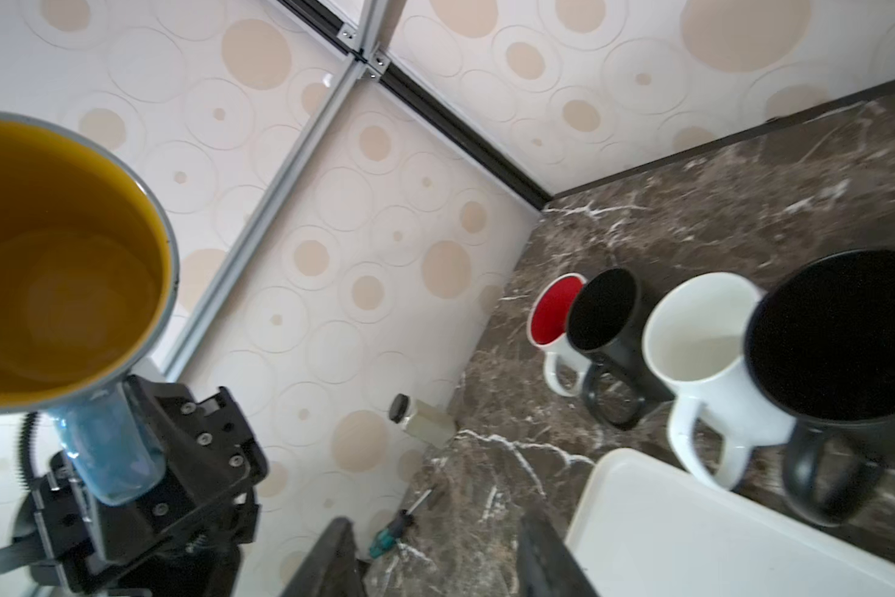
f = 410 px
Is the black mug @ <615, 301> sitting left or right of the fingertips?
right
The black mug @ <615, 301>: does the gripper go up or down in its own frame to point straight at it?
down
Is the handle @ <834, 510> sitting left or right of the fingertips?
right
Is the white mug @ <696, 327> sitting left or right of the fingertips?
right
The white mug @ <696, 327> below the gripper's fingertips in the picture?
no
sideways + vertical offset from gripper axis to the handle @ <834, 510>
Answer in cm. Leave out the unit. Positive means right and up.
(20.2, -9.3)
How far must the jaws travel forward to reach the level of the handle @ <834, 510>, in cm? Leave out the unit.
7.5
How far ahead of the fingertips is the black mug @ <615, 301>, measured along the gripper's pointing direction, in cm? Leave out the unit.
29.0
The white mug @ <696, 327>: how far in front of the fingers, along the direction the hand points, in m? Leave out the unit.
0.211
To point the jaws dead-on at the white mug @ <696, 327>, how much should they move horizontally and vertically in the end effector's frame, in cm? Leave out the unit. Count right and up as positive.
(20.4, -7.3)
